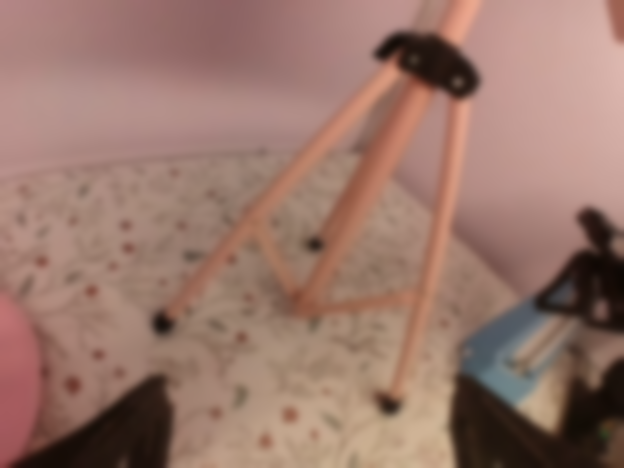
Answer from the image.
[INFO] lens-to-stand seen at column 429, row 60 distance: 18 centimetres.
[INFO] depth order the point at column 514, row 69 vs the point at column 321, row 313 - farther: The point at column 514, row 69.
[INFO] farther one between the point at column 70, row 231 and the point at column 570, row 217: The point at column 570, row 217.
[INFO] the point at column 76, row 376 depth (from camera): 22 centimetres.
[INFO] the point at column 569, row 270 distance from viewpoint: 26 centimetres.
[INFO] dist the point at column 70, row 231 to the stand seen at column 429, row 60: 41 centimetres.
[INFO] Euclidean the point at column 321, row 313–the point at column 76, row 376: 24 centimetres.
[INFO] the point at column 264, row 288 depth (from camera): 39 centimetres.
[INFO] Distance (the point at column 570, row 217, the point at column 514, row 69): 33 centimetres.
